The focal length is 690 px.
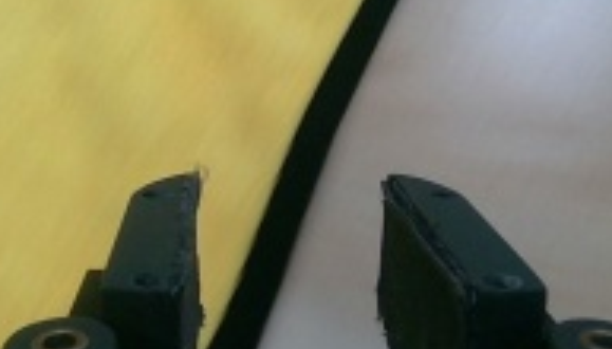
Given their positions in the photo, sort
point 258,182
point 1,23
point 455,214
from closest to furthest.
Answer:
point 455,214 → point 258,182 → point 1,23

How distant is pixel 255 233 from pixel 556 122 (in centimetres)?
8.9

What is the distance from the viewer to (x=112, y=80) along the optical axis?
0.192m

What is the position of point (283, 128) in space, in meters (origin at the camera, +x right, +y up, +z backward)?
(-0.007, 0.012, -0.188)

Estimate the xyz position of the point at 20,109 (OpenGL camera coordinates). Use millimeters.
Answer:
(-79, 18, -184)

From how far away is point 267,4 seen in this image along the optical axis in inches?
8.43

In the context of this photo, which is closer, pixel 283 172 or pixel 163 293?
pixel 163 293

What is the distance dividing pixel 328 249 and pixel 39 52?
0.103m

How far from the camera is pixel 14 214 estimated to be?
0.543 feet

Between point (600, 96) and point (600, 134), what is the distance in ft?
0.044

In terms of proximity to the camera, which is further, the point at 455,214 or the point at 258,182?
the point at 258,182

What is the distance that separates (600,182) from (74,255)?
0.441 ft

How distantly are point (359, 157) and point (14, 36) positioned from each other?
10.8 centimetres

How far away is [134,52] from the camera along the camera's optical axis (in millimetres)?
199

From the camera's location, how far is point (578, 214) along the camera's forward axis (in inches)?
7.07

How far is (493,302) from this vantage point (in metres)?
0.075

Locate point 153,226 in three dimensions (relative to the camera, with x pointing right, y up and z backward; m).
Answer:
(-0.020, -0.007, -0.087)

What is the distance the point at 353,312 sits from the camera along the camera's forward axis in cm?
16.0

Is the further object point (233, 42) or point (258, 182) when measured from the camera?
point (233, 42)

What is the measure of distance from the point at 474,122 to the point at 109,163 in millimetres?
98

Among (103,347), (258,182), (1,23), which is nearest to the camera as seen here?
(103,347)

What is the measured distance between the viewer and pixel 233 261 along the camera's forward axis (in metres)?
0.165

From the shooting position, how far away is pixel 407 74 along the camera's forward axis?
7.93 inches
